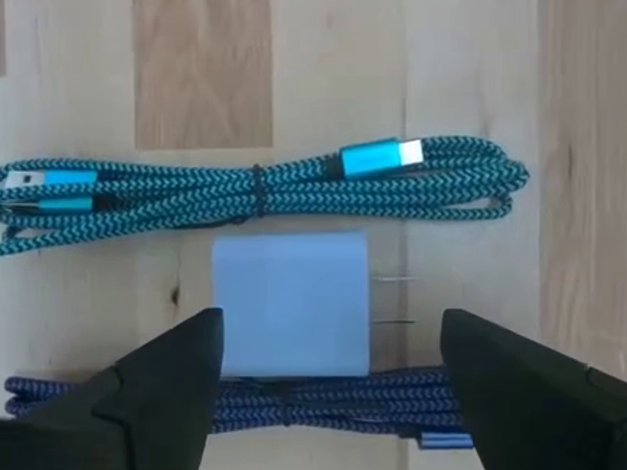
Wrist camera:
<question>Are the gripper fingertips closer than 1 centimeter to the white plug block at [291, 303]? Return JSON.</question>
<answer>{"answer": false}</answer>
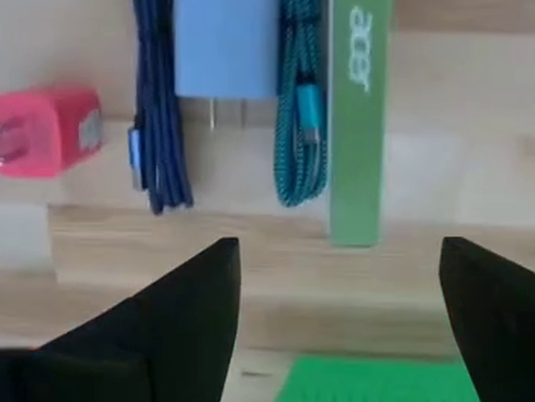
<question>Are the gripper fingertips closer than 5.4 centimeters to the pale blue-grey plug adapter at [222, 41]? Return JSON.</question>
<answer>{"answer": false}</answer>
